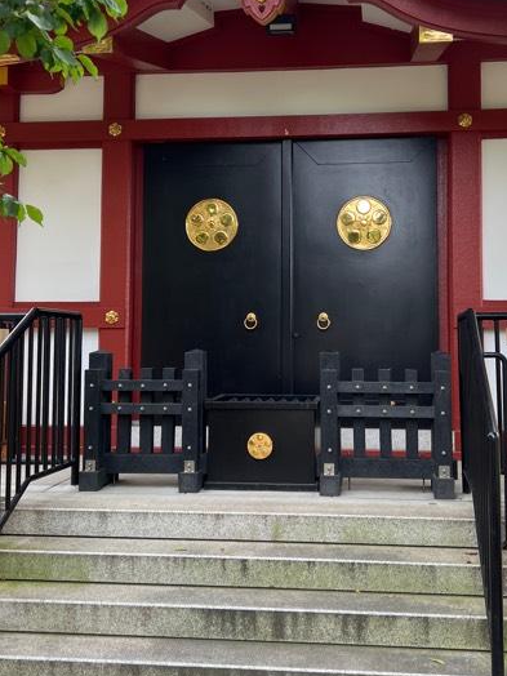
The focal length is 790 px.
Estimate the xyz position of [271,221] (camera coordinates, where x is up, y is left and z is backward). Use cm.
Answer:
(94, -15, -627)

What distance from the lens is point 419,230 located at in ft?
19.9

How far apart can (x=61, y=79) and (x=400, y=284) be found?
317 centimetres

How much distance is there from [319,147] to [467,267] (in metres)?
1.52

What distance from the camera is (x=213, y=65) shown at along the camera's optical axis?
614 centimetres

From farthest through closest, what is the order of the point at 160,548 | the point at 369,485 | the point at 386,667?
1. the point at 369,485
2. the point at 160,548
3. the point at 386,667

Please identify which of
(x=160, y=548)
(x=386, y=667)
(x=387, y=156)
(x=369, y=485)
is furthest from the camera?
(x=387, y=156)

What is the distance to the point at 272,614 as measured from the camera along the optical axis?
11.9ft

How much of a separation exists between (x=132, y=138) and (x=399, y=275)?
2390mm

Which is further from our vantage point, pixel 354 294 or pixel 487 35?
pixel 354 294

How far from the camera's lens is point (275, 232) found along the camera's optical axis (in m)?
6.28

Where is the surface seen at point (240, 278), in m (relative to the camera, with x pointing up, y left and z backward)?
(0.49, 0.10, -6.33)

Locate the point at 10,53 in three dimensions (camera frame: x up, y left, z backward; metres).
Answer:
(2.06, 1.76, -5.63)

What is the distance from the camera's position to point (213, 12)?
611 centimetres

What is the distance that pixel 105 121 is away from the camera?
624 centimetres

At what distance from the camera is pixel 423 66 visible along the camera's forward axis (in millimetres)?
5863

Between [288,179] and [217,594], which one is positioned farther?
[288,179]

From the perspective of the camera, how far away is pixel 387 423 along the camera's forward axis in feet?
14.7

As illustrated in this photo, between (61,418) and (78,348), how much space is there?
470 mm

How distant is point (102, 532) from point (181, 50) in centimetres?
387

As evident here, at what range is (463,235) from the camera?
578 cm

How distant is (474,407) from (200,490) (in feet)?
5.68

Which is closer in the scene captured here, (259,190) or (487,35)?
(487,35)
